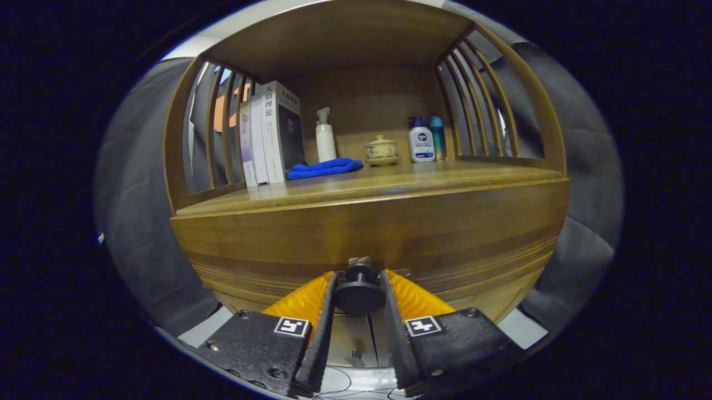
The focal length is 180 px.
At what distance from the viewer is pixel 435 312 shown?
2.81 inches

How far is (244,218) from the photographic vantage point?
133 millimetres

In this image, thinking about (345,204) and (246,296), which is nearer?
(345,204)

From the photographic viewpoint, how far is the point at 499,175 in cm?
12.5

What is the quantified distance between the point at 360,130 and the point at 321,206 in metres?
0.37

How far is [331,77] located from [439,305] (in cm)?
58.5

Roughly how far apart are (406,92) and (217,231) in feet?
1.75

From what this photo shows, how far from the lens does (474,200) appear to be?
11.7 cm

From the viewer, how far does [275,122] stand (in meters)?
0.29

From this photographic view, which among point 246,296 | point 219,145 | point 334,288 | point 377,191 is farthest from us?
point 219,145

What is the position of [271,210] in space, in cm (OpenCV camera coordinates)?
(-7.2, 0.7, 13.1)

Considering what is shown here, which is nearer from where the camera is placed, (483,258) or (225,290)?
(483,258)

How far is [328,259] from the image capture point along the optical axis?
0.445ft

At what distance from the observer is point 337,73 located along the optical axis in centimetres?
37.9

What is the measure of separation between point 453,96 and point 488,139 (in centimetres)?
18.3

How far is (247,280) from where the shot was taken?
0.15 m

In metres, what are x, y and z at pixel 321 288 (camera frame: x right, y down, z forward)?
(-0.027, 0.068, 0.107)

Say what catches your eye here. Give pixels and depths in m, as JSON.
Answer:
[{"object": "drawer knob", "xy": [359, 293], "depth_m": 0.098}]
